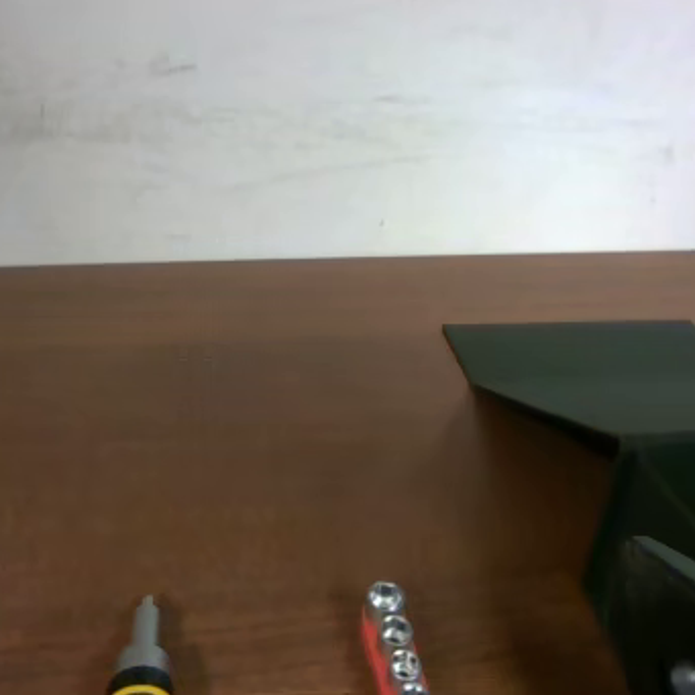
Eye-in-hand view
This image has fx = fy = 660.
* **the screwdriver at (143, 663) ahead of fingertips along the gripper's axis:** 9.7 centimeters
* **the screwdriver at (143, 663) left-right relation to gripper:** left
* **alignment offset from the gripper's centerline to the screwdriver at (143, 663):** left by 5.8 centimeters; down by 14.4 centimeters
